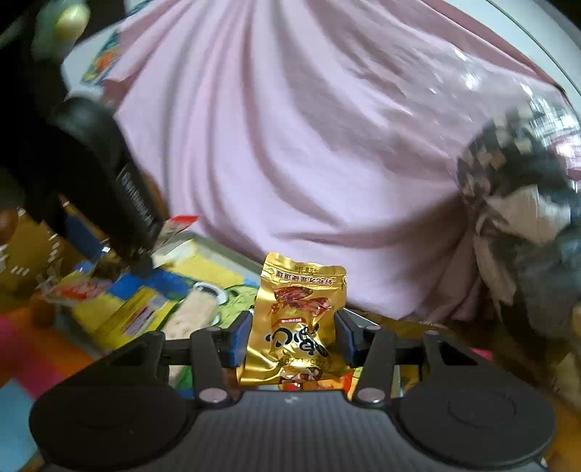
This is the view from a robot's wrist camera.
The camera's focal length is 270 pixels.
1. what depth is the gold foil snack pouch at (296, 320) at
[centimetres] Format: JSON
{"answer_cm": 13.8}
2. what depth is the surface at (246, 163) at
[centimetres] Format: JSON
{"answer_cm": 45.7}
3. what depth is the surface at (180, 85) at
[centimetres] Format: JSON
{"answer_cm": 40.9}
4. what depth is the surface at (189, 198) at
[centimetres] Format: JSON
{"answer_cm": 44.3}
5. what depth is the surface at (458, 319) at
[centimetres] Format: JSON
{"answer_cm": 42.1}
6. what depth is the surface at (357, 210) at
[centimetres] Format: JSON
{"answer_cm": 45.2}
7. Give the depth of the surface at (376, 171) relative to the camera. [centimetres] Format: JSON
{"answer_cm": 47.7}
